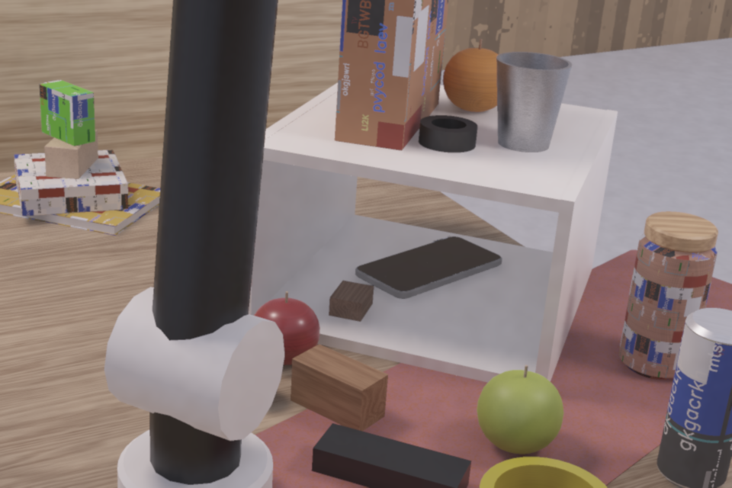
- What depth does the camera see the block at (338, 387) at? Use centimetres. Leave out the unit.
= 86.5
- In this picture, how far from the camera is the can at (700, 404)? Use centimetres. Leave out the unit.
= 79.4
- Distance of the phone at (428, 267) from the lens? Use centimetres. Leave out the unit.
= 112.3
- Okay, the box at (67, 112) versus the spot at (647, 23): which one's closer to the camera?
= box at (67, 112)
- State how much farther from the camera the spot at (516, 262) is than the spot at (710, 329). Use centimetres. Leave out the unit.
= 39.0
- Not the pixel distance, the real one: how far is the can at (700, 404) from the phone at (428, 267)? Use centimetres. Leave out the unit.
= 38.7
- What's the spatial distance between the box at (67, 112) and the block at (338, 387)? Use centimetres. Leave out the unit.
= 53.0
